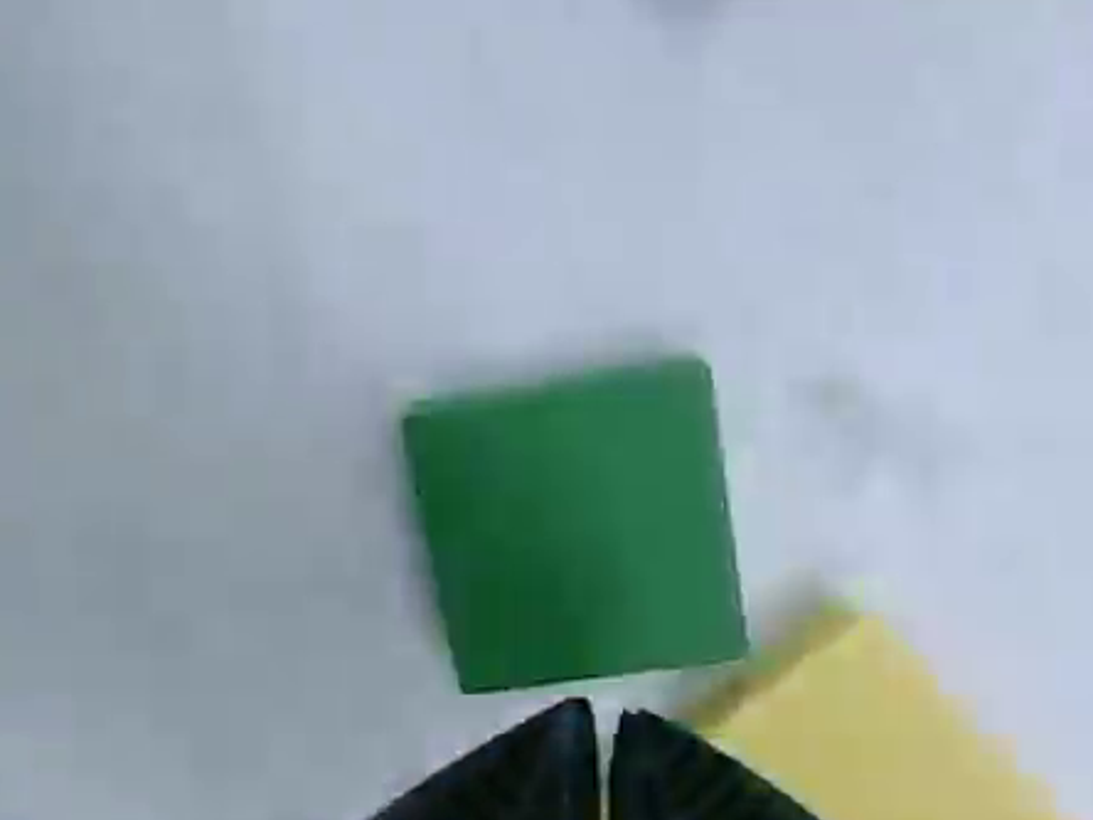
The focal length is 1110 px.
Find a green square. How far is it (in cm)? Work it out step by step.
Position in the image: (569, 496)
Endpoints: (429, 547), (726, 505)
Size in the image = sqrt((726 - 429)**2 + (547 - 505)**2) = 300 px
Real size ~ 3.7 cm
Depth = focal length * real size / size in the image = 1110 * 3.7 / 300 = 13.7 cm
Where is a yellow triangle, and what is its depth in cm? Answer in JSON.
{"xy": [845, 717], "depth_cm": 14.4}
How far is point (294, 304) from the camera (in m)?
0.13
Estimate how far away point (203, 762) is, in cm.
14.8
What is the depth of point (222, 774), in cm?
14.9
